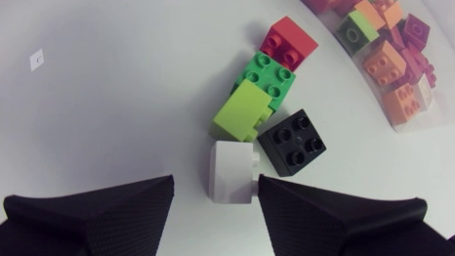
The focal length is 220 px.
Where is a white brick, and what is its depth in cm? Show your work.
Position in the image: (232, 170)
Edges: (230, 203), (235, 142)
Size in pixels = √((235 − 230)² + (203 − 142)²) = 61 px
True size ≈ 3.2 cm
Depth = focal length × true size / size in pixels = 220 × 3.2 / 61 = 11.5 cm
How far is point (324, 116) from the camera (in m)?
0.16
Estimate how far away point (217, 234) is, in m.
0.13
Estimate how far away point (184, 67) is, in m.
0.15
